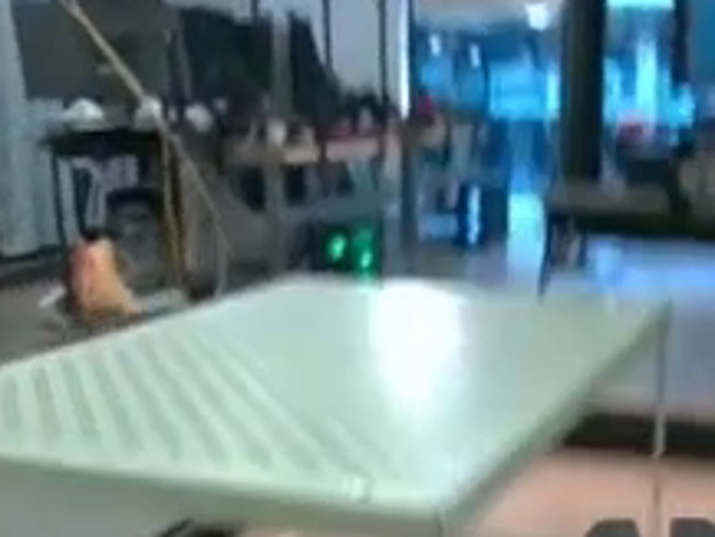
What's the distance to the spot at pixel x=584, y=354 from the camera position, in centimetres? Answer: 46 centimetres.
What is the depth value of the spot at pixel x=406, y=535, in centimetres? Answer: 29 centimetres.
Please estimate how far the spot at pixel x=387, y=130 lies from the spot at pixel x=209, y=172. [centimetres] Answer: 75 centimetres.
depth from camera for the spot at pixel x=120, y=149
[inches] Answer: 181 inches.
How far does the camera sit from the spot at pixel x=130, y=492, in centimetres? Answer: 33 centimetres.
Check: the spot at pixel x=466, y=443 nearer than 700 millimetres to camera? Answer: Yes.
